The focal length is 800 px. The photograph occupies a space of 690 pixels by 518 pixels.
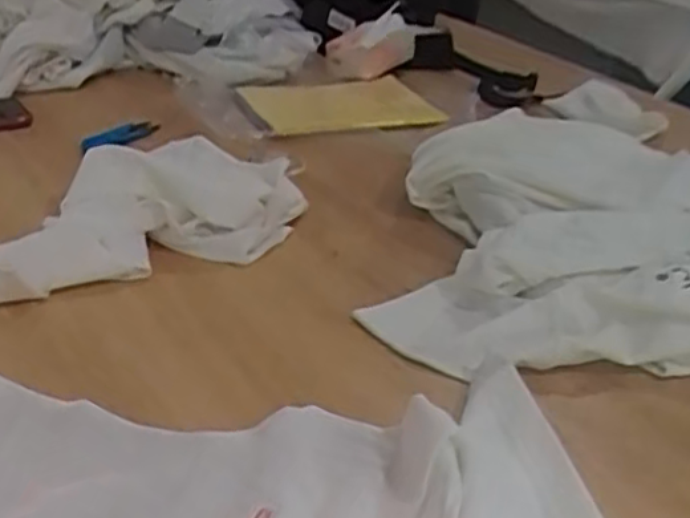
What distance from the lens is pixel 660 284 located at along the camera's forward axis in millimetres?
649

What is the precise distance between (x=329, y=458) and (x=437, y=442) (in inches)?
2.86

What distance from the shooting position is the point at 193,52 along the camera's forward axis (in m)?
1.18

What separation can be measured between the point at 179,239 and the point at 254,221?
0.249 ft

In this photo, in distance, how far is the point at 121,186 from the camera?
734mm

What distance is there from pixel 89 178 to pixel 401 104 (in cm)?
61.0

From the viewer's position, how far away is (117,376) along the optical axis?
581 millimetres

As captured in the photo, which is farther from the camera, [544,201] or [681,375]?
[544,201]

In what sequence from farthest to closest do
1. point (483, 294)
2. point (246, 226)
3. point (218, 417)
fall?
point (246, 226) → point (483, 294) → point (218, 417)

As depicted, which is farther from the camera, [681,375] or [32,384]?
[681,375]

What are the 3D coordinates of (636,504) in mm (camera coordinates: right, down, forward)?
(187, 158, 513)

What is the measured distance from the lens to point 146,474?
504 millimetres

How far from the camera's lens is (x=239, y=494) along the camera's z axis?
0.49 meters

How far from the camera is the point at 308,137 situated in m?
1.00

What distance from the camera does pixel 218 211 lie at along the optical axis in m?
0.75

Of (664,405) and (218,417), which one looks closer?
(218,417)

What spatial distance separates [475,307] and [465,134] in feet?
0.78

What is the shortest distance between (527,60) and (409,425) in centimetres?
95.3

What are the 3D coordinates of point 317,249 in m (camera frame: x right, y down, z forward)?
(-0.026, -0.010, 0.768)

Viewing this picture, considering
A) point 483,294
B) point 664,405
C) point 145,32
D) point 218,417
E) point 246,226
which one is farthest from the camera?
point 145,32

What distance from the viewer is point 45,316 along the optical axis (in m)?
0.64

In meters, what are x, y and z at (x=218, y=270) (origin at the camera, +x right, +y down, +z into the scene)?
(-0.113, 0.010, 0.713)

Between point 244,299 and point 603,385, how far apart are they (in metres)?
0.30
